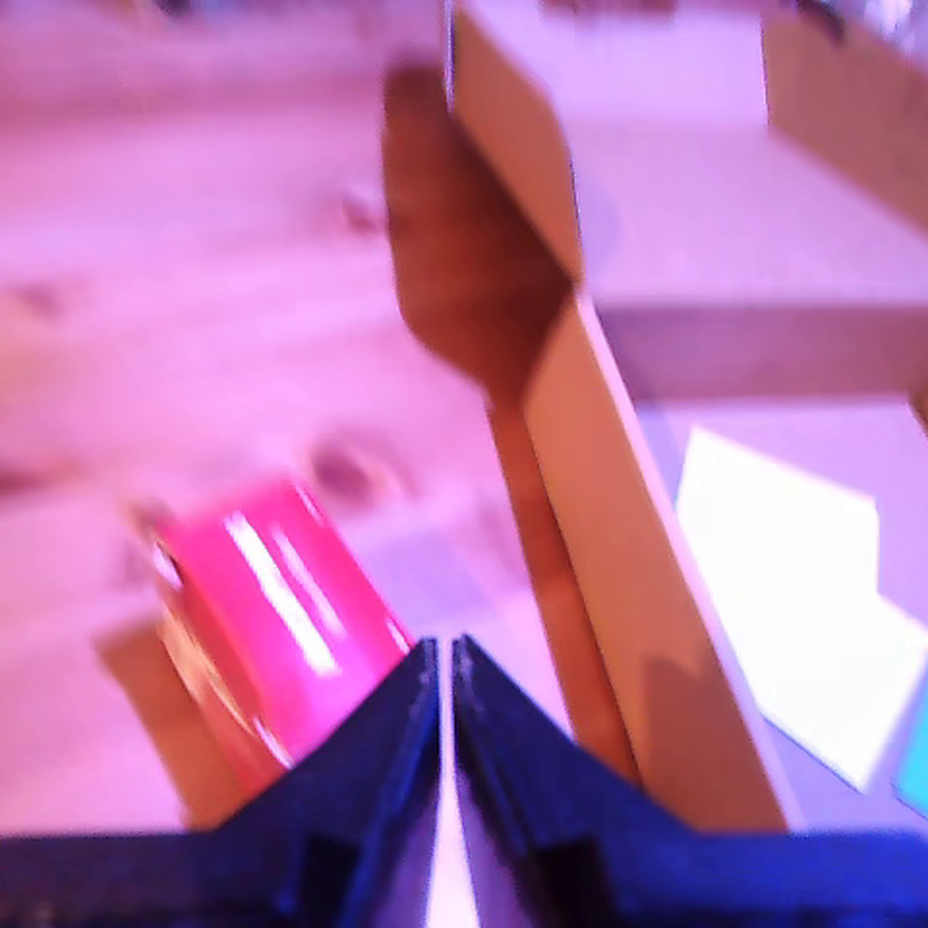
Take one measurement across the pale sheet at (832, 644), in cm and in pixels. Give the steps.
Physical span: about 12.6 cm
Opposite edges: (751, 451), (879, 756)
Span in the image = sqrt((879 - 751)^2 + (756 - 451)^2) = 331 px
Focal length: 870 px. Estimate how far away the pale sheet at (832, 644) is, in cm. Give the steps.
Depth = focal length * physical span / span in the image = 870 * 12.6 / 331 = 33.1 cm
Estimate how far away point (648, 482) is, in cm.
25.6
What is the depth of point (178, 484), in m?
0.309
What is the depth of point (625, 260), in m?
0.333
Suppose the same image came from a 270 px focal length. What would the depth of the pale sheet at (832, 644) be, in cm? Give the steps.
Depth = focal length * physical span / span in the image = 270 * 12.6 / 331 = 10.3 cm
